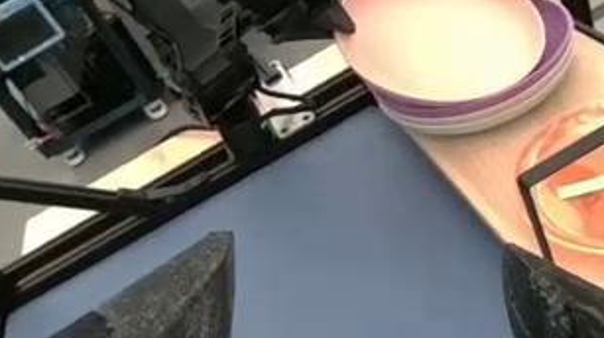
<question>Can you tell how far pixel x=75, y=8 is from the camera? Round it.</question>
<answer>259 cm</answer>
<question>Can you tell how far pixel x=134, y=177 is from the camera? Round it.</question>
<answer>86 cm</answer>
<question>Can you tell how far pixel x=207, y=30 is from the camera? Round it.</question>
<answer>65 cm</answer>
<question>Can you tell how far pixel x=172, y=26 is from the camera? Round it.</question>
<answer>64 cm</answer>
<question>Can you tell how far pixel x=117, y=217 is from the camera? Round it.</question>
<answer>79 cm</answer>
